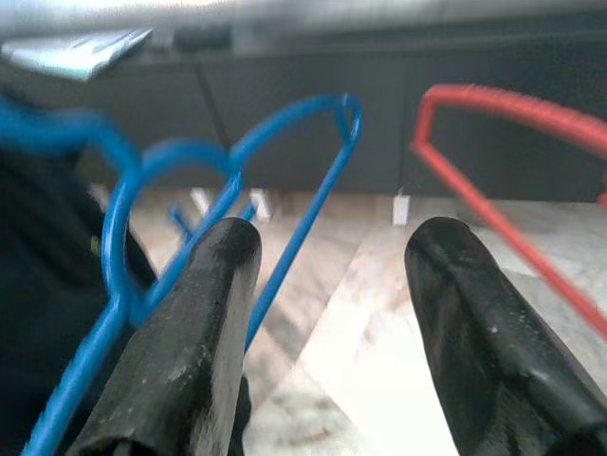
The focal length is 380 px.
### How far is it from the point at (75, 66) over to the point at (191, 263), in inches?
Just about 28.8 in.

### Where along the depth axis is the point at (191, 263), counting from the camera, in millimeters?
Estimated at 80 mm.

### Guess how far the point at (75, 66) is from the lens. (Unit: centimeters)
64.1 cm, roughly.

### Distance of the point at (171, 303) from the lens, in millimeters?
66 mm.

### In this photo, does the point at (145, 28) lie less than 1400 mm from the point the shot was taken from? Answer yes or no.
yes

